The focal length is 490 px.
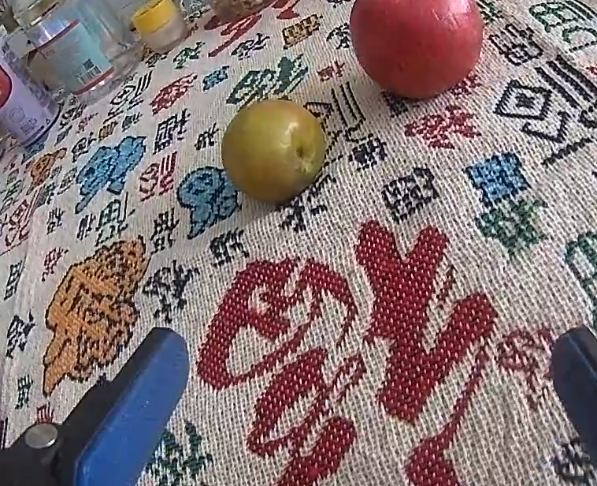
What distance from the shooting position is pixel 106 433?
7.8cm

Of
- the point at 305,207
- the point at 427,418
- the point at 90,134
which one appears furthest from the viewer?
the point at 90,134

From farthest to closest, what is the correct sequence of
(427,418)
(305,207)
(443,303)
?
1. (305,207)
2. (443,303)
3. (427,418)

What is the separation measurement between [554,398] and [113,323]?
0.215 m

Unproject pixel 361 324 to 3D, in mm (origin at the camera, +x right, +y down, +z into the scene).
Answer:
(23, 31, 182)

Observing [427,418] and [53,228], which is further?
[53,228]

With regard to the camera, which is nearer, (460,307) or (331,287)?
(460,307)

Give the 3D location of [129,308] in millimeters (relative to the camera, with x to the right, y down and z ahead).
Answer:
(-90, 35, 247)

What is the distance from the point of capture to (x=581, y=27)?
0.217 metres

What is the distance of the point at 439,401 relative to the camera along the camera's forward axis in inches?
5.98

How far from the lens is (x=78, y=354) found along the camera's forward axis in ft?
0.816

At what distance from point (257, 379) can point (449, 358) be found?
76 mm

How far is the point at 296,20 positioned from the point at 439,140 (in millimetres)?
211

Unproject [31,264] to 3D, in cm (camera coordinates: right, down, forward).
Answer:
(-20.2, 2.0, 32.7)

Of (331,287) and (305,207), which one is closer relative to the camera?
(331,287)

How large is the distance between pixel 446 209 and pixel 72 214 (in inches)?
11.08

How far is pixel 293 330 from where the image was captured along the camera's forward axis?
7.70 inches

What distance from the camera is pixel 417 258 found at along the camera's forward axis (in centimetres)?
18.7

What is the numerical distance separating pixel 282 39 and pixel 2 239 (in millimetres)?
305

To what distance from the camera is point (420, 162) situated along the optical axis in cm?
21.0

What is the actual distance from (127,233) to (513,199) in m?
0.221

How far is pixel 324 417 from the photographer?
0.552 ft

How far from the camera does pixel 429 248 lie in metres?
0.187
